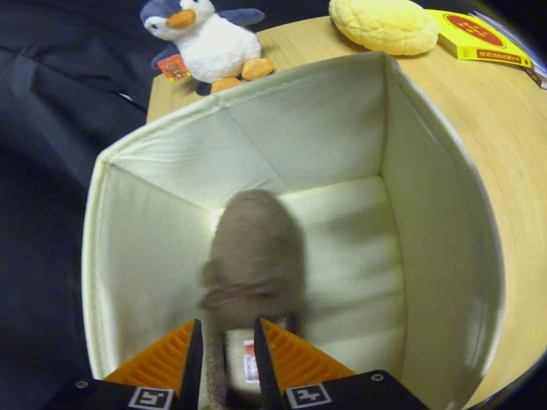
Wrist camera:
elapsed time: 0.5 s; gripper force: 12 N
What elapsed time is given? 0.5 s
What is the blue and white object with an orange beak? It is a plush penguin toy.
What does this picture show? A gripper with orange and black fingers reaches into a pale fabric bin holding a brown plush item, with other soft toys and a yellow box on a wooden table behind it.
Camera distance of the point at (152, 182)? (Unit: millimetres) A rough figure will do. 184
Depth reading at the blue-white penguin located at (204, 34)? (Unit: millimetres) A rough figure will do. 252
